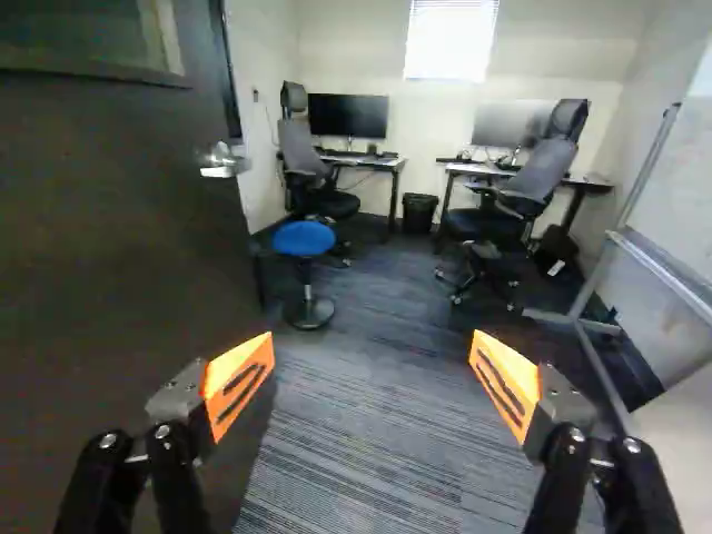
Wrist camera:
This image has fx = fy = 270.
Q1. What's the distance to the bin at (x=419, y=210) from the camera position?
A1. 9.1 feet

Q2. Compare the depth of the striped floor at (x=357, y=446) and the screen at (x=347, y=115); which is closer to the camera?
A2. the striped floor

Q3. Is it the case that the blue stool at (x=303, y=238) lies farther from the camera than the chair at (x=300, y=150)? Return a boolean.
A3. false

Q4. Camera-to-door at (x=100, y=278) range?
A4. 1.2 feet

Q5. What's the range from the camera to point (x=485, y=427)?
A5. 3.6 feet

